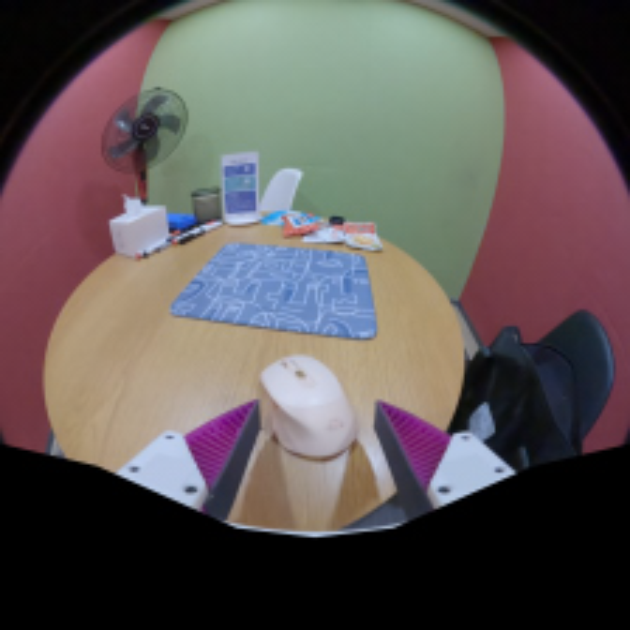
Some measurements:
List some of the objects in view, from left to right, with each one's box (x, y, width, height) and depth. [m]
white tissue box: [110, 205, 59, 51], 0.421 m
blue patterned mouse pad: [172, 242, 205, 96], 0.383 m
dark mesh pen holder: [191, 186, 31, 36], 0.580 m
white sign stand: [222, 152, 40, 73], 0.534 m
white chair: [259, 169, 45, 48], 0.998 m
white computer mouse: [262, 354, 95, 104], 0.184 m
snack packet: [262, 211, 36, 14], 0.656 m
snack packet: [281, 214, 40, 22], 0.563 m
snack packet: [304, 225, 42, 17], 0.564 m
snack packet: [332, 222, 45, 17], 0.594 m
snack packet: [346, 233, 36, 17], 0.561 m

